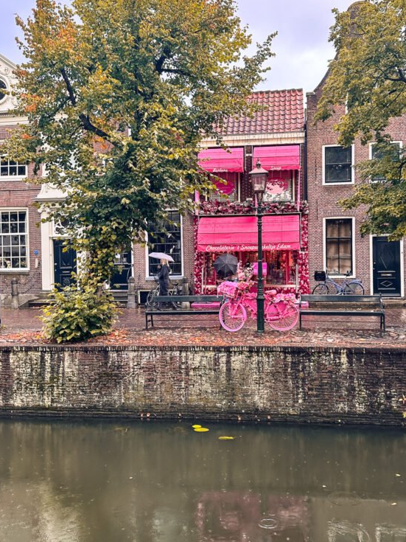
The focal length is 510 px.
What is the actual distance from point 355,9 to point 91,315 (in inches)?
443

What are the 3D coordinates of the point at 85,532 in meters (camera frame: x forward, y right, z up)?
(6.20, -1.38, -3.08)

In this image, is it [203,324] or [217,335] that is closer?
[217,335]

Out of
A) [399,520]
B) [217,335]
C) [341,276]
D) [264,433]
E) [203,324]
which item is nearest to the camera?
[399,520]

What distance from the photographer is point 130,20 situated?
1190 centimetres

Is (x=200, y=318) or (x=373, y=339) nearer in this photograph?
(x=373, y=339)

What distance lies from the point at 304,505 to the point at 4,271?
18.4 meters

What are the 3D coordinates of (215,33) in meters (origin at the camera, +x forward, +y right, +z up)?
(12.88, 0.32, 6.03)

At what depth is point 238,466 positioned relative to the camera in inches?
313

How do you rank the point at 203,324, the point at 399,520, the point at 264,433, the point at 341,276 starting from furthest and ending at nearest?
the point at 341,276 > the point at 203,324 > the point at 264,433 > the point at 399,520

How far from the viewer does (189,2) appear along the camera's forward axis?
12188mm

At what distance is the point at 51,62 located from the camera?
1174 cm

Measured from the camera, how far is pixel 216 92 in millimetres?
13373

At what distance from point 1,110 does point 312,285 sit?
14.9 meters

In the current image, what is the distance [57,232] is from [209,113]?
32.9 feet

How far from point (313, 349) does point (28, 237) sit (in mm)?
15817

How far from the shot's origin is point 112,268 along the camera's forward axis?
1276 cm

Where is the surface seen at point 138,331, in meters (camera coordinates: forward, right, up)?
(12.35, -1.54, -1.44)

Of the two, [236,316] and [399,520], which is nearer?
[399,520]

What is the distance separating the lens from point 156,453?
856 centimetres

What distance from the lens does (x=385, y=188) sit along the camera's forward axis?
11158 mm

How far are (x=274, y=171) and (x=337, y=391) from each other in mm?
11971

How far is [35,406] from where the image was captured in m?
10.5
